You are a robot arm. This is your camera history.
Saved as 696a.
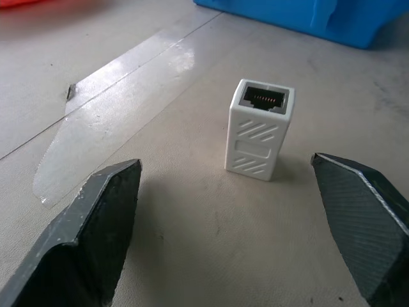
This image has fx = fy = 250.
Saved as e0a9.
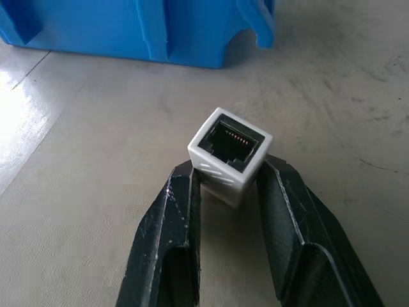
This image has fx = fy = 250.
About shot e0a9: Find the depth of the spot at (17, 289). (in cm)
8.3 centimeters
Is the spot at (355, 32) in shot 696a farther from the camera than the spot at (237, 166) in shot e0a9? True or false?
True
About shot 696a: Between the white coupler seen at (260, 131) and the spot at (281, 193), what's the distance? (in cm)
3.1 centimeters
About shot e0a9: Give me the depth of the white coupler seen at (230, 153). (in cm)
8.5 centimeters
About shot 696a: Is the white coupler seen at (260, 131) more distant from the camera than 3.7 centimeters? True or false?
True
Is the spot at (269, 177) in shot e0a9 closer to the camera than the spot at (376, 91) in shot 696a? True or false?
True
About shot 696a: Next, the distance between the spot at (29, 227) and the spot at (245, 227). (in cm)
8.1 centimeters
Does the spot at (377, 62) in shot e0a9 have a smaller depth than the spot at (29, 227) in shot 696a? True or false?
False
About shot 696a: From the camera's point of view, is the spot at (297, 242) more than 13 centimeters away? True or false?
False
